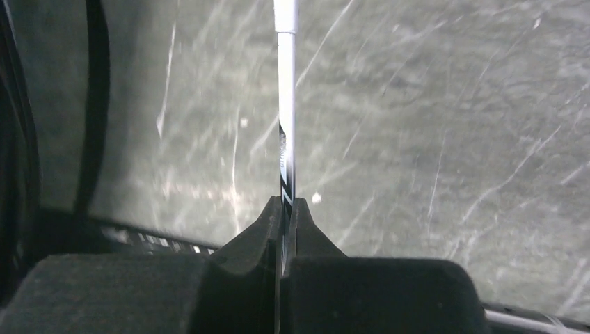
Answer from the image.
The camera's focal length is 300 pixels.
### What distance is the surface at 417,143 from the camera at (cm)?
29.9 cm

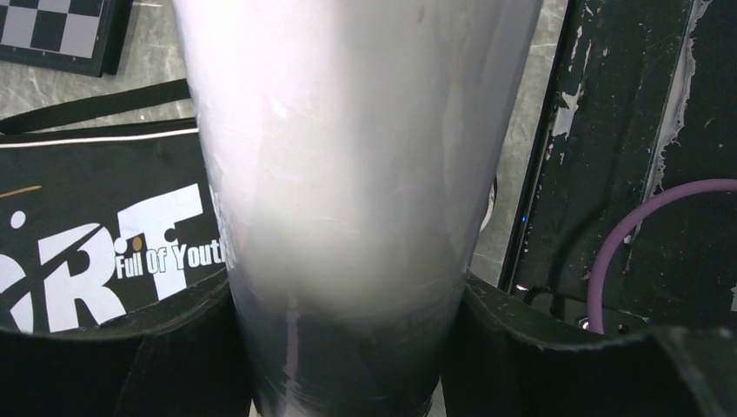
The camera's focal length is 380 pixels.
### What distance is the surface at 395,293 from the camera at (cm)?
7.1 cm

